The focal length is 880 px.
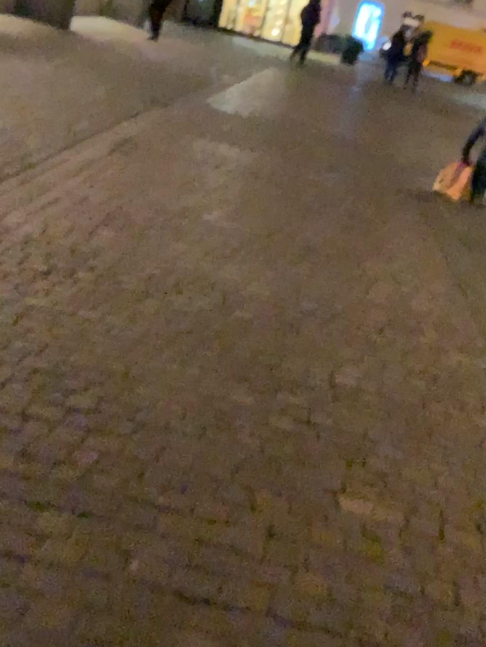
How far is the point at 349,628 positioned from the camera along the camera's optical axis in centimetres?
203

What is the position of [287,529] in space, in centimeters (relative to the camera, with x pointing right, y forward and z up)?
(12, 236, -56)

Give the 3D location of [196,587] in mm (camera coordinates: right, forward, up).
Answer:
(-108, 2032, -612)

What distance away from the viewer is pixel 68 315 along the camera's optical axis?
3.45 metres

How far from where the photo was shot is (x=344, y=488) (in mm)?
2668

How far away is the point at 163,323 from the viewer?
3.60 metres

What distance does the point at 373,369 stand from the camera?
12.2 feet

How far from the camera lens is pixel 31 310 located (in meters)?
3.41

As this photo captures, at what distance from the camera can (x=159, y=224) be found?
502cm

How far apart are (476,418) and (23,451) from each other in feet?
6.29

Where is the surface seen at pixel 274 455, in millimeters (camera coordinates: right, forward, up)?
(100, 2750, -413)

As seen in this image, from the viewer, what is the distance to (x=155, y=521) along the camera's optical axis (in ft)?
7.40

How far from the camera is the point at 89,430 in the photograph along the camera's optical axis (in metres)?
2.62
